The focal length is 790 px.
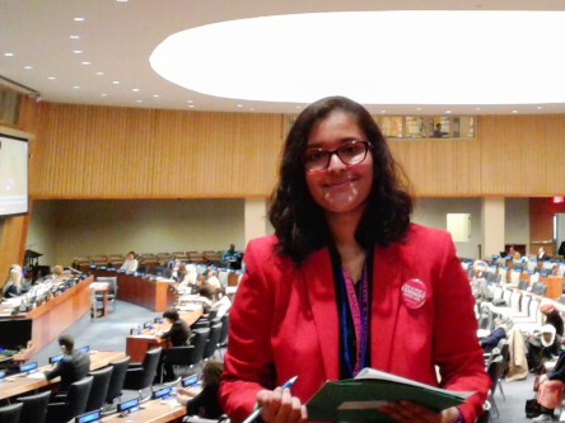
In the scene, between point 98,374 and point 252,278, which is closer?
point 252,278

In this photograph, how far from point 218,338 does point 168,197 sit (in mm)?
12771

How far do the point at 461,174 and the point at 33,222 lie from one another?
14.0m

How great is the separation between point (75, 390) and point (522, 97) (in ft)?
63.5

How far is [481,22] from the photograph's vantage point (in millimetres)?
18525

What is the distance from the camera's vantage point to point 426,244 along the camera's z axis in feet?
6.00

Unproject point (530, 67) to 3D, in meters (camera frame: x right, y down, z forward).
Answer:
(7.33, -4.27, 22.58)

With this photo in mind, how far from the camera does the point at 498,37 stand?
19.8m

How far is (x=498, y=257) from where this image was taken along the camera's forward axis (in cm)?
2467

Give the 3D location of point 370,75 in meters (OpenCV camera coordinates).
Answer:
(2.74, -4.22, 24.07)

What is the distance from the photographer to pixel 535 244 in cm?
2870

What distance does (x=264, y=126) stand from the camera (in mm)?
25412

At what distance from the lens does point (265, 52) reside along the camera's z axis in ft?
72.2

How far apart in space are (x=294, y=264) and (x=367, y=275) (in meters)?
0.17

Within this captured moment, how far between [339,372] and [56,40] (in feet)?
41.6

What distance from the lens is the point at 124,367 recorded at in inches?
378

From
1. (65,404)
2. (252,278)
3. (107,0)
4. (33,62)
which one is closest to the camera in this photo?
(252,278)

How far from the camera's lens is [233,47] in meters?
21.5

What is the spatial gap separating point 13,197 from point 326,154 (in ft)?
62.9

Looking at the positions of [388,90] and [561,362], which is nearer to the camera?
[561,362]

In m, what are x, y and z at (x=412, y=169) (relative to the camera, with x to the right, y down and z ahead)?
(4.32, -1.39, 25.70)

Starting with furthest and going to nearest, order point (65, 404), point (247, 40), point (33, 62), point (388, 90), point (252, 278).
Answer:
point (388, 90), point (247, 40), point (33, 62), point (65, 404), point (252, 278)

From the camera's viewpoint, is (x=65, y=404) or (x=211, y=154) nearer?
(x=65, y=404)
